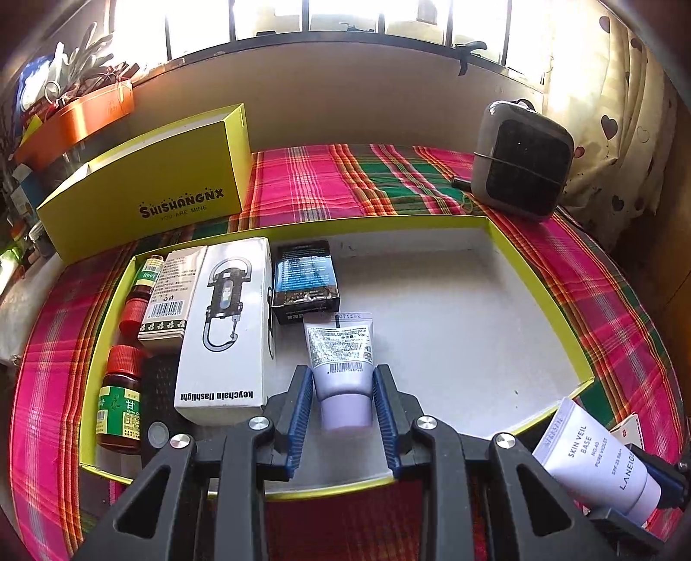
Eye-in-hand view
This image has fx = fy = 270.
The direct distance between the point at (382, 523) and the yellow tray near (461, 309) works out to 14 centimetres.
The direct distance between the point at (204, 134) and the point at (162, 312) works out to 15 centimetres.
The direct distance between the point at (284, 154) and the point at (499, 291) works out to 34 centimetres.
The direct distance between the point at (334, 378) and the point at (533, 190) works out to 29 centimetres.
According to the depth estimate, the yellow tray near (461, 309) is 16 centimetres from the camera.
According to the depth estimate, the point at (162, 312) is 12 centimetres from the camera.
